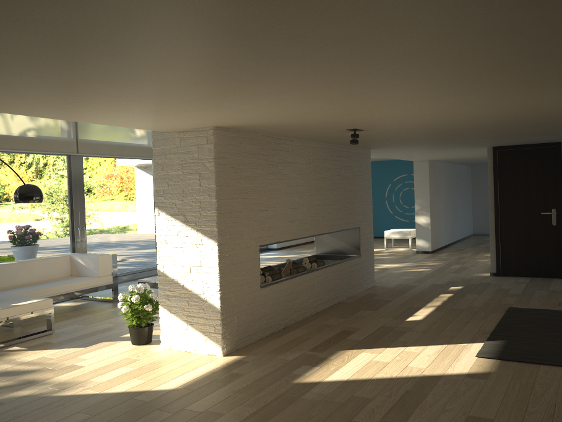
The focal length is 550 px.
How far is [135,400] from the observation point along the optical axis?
374cm

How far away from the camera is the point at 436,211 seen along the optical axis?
11.9 metres

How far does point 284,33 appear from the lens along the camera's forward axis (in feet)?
6.61

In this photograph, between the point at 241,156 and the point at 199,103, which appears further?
the point at 241,156

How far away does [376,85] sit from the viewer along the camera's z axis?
3098 mm

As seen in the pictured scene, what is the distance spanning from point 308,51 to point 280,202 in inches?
132

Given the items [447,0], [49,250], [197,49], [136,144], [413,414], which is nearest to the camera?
[447,0]

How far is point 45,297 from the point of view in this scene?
6.45 meters

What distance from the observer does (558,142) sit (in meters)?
7.77

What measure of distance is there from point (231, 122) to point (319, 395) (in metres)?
2.17

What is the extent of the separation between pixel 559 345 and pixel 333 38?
3.72m

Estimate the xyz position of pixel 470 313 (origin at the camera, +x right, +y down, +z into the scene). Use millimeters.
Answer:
(2041, 1105, 5913)

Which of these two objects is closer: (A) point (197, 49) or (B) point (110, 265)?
(A) point (197, 49)

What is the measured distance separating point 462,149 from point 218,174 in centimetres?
510

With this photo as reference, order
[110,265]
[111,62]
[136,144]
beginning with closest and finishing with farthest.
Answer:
[111,62], [110,265], [136,144]

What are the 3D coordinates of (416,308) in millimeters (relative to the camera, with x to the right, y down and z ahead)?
(1555, 1112, 6290)

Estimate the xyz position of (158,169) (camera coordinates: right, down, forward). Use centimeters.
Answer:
(-110, -37, 493)

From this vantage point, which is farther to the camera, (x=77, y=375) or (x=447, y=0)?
(x=77, y=375)

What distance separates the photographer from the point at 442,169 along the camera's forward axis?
12.4 metres

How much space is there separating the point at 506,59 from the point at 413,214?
1282 centimetres

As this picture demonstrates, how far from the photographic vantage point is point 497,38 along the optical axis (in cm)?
220

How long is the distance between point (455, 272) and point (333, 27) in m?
7.54

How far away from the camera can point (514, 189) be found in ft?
26.7
